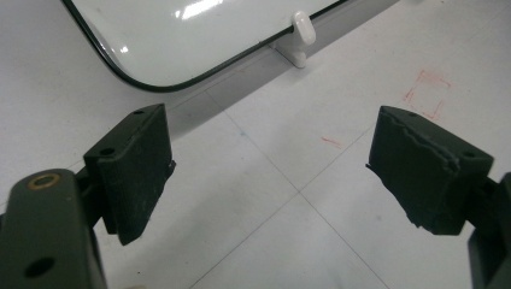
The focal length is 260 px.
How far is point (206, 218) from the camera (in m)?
0.14
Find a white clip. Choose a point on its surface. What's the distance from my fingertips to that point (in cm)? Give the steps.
Where the fingertips would meet: pixel (267, 133), depth ≈ 10.8 cm
White clip: pixel (289, 45), depth ≈ 18.9 cm
Ahead = object depth − fingertip depth = 18.9 − 10.8 = 8.1 cm
Right of the fingertips ≈ 2.0 cm
Down from the fingertips ≈ -6.8 cm
Distance = √(ahead² + right² + down²) = √(8.1² + 2.0² + (-6.8)²) = 10.8 cm
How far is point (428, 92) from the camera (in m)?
0.20
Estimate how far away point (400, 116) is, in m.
0.09
